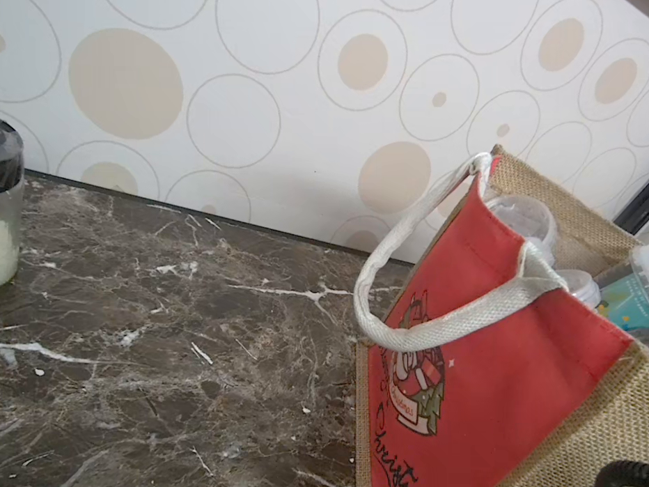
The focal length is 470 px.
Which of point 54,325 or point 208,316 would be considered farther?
point 208,316

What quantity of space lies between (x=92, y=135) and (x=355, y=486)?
1.400ft

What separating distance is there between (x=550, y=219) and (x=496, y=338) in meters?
0.139

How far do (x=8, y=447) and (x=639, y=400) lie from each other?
0.363 metres

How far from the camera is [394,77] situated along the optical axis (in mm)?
561

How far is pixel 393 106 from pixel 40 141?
15.37 inches

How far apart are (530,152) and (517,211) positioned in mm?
324

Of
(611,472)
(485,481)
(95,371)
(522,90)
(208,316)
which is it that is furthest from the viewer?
(522,90)

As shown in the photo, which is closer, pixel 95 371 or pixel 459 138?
pixel 95 371

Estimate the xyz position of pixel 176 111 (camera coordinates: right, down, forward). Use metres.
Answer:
(-0.158, -0.131, 0.531)

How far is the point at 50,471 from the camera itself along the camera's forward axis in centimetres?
29.6

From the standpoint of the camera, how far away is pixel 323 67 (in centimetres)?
53.9

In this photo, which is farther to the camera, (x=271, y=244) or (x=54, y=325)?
(x=271, y=244)

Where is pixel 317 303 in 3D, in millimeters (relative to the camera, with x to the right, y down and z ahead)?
(-7, 66, 530)

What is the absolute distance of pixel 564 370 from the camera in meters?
0.230

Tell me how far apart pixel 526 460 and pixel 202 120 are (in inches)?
17.94

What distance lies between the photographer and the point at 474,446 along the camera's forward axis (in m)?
0.278

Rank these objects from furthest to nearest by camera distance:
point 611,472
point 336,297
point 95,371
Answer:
1. point 336,297
2. point 95,371
3. point 611,472

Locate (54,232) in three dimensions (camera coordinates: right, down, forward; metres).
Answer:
(-0.244, -0.007, 0.446)

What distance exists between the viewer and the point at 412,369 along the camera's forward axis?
13.37 inches

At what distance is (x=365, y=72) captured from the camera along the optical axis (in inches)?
21.70

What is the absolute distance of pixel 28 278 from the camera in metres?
0.398

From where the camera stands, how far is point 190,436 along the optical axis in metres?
0.350
